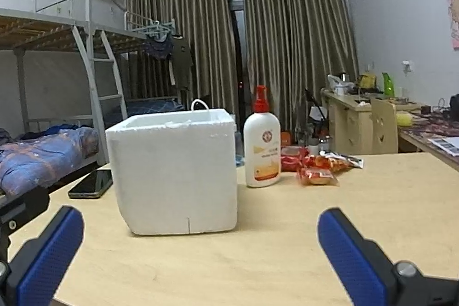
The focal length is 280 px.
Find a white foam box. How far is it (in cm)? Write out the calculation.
Pixel: (172, 164)
Opposite edges: (113, 178), (235, 168)
Apparent size = √((235 - 113)² + (178 - 168)²) = 122 px
Actual size ≈ 15.9 cm
Distance from the camera = focal length × actual size / apparent size = 280 × 15.9 / 122 = 36.5 cm
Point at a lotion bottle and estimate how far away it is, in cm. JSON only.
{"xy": [262, 130], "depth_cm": 52.4}
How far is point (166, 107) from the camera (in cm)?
377.0
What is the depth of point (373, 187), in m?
0.46
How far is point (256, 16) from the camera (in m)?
3.60
